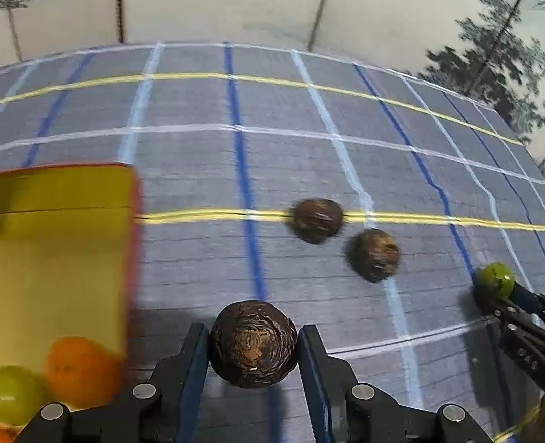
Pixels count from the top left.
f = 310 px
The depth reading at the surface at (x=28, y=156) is 23.0 cm.
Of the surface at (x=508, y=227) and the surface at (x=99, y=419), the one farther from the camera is the surface at (x=508, y=227).
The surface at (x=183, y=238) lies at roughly 21.4 cm from the camera.
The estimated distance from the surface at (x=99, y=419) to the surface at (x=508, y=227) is 43.8 cm.
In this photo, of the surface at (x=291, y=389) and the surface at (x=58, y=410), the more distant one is the surface at (x=291, y=389).
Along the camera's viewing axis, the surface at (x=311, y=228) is 21.9 cm out.
